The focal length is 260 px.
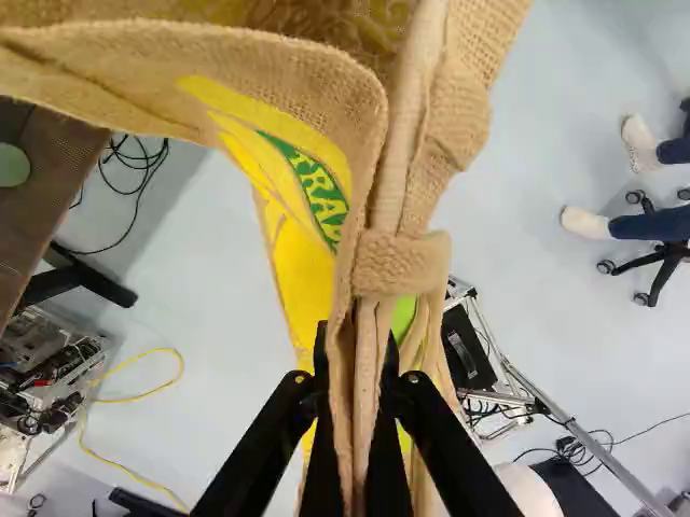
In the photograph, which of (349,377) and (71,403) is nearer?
(349,377)

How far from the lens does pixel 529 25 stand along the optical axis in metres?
0.99

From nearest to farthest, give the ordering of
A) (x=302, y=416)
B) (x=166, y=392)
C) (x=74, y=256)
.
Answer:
(x=302, y=416)
(x=74, y=256)
(x=166, y=392)

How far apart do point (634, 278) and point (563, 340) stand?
493 millimetres

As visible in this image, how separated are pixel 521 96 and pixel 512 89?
0.159 ft

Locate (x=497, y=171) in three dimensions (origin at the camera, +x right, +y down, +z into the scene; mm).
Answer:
(639, -435, 1145)

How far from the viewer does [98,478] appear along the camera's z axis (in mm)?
1324

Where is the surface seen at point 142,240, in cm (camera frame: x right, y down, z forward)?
(-87.6, -11.9, 106.3)

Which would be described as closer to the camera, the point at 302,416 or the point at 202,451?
the point at 302,416

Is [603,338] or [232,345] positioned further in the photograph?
[603,338]

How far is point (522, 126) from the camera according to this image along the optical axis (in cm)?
110.8

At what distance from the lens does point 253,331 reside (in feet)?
4.02

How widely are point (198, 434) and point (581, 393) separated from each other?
7.120 ft

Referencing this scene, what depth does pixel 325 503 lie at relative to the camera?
8.0 cm

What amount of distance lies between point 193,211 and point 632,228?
1788 millimetres

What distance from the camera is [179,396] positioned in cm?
127.0

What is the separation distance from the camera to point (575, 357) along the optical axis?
4.710 feet

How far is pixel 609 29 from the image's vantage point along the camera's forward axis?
1.05 meters

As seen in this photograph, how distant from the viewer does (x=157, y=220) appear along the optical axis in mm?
1050

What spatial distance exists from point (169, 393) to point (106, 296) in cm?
55.1

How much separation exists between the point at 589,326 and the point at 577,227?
597mm

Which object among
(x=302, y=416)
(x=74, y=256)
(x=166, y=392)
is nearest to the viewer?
(x=302, y=416)

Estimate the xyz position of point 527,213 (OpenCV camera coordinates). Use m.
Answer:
(0.817, -0.261, 1.207)
